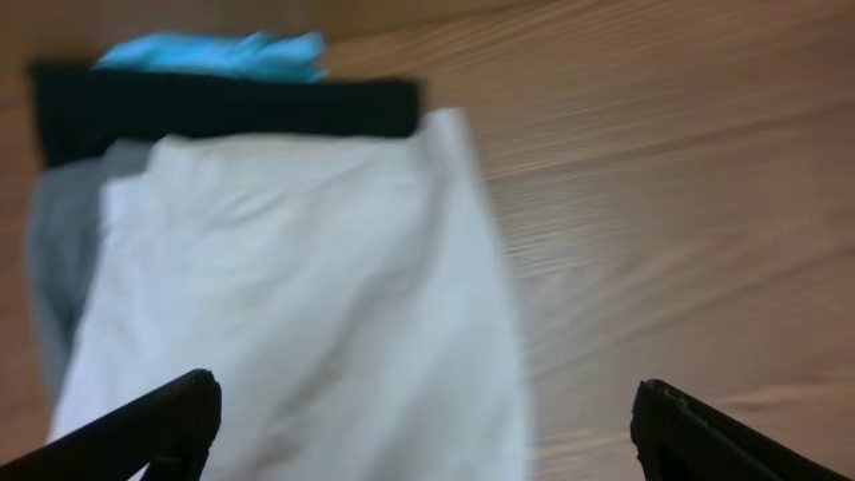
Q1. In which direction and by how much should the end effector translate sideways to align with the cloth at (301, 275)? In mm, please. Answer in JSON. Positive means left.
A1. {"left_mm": 90}

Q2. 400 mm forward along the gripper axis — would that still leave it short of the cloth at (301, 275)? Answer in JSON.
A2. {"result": false}

